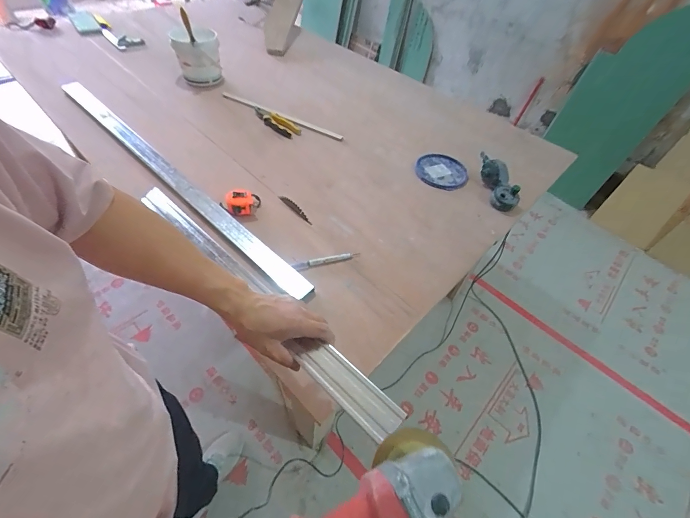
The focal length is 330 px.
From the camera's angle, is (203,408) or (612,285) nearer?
(203,408)

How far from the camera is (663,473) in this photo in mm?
1196

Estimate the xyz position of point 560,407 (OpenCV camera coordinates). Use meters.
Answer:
(0.876, 0.602, 1.335)

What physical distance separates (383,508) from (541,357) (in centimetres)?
148.3

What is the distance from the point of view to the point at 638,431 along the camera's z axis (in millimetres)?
1286

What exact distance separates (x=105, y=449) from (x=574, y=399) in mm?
1640

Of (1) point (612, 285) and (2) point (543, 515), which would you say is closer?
(2) point (543, 515)

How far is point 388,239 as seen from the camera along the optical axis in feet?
2.579

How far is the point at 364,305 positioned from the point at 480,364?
0.981m

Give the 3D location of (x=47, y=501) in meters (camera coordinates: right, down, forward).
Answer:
(-0.191, 0.156, 0.211)

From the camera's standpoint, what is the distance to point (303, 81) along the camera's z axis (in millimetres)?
1289

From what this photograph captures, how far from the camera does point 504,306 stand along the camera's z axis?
155.8cm

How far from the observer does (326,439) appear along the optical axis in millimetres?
1169

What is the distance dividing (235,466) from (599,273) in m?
2.022

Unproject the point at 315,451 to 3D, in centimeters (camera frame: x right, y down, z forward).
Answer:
(-10.2, 67.1, 114.6)

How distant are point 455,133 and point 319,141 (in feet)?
1.440

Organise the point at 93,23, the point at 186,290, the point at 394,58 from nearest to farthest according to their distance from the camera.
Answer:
the point at 186,290
the point at 93,23
the point at 394,58

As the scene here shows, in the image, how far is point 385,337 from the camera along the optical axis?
62.6cm

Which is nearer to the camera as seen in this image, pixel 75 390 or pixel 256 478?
pixel 75 390

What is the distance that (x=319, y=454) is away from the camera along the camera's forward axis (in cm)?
114.2

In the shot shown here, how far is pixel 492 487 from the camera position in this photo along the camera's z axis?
112.7 centimetres

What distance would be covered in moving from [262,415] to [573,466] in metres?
1.165

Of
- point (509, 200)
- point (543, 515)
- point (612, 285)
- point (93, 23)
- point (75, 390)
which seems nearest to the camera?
point (75, 390)
